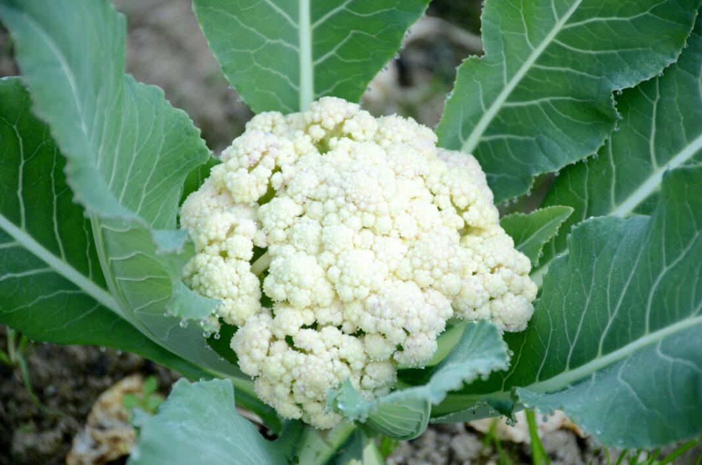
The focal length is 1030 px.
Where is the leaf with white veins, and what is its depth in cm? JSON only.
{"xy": [534, 228], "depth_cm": 56.2}
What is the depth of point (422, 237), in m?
0.528
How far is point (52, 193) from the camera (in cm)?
53.5
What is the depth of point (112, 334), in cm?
57.2
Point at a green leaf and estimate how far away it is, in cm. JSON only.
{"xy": [421, 399], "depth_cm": 44.9}
